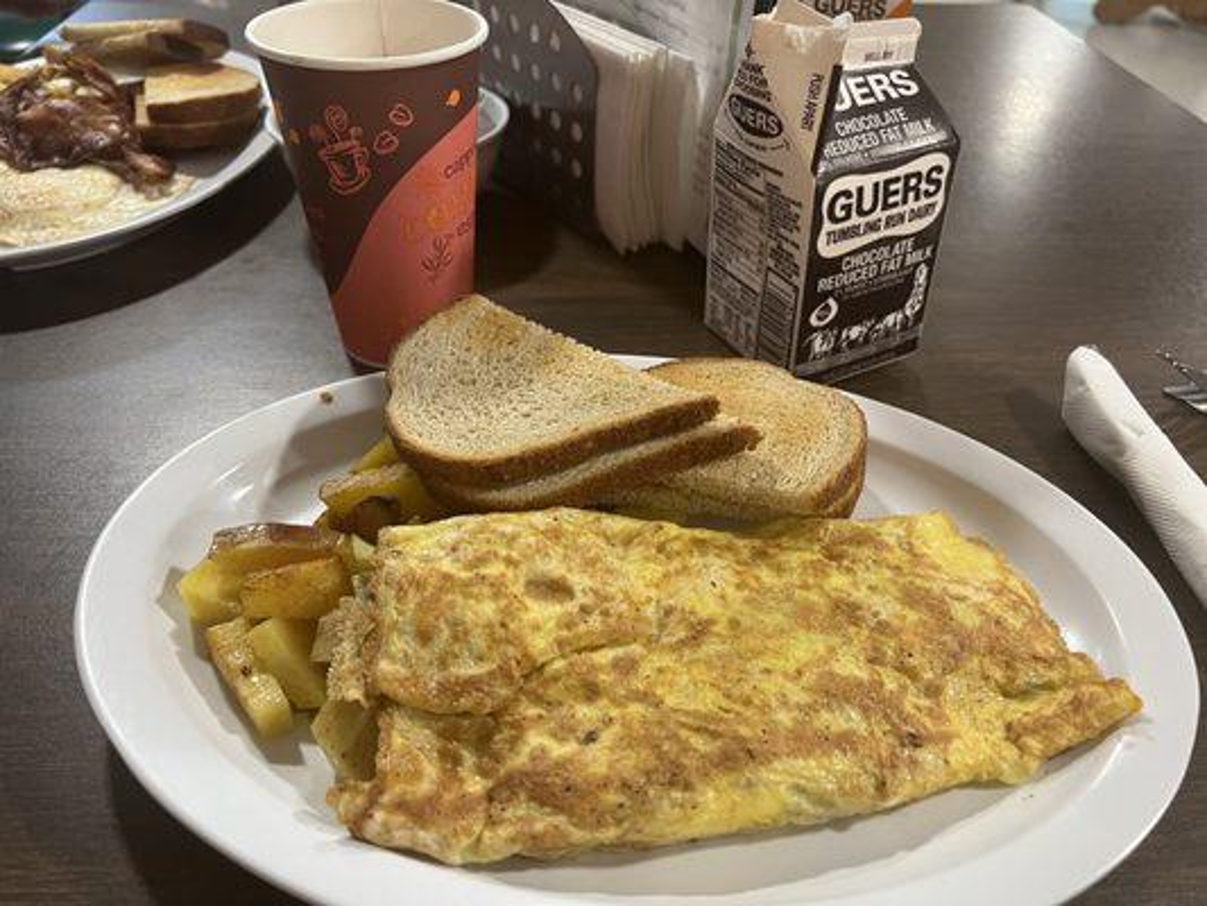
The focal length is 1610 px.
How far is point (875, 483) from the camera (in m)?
0.527
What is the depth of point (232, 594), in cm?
45.2
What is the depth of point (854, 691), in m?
0.423
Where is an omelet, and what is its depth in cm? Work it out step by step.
Location: (696, 680)
Edges: (336, 694), (1117, 680)
Apparent size = sqrt((1117 - 336)^2 + (694 - 680)^2) = 781 px
Real size: about 20.5 cm
Depth = focal length * real size / apparent size = 1610 * 20.5 / 781 = 42.3 cm
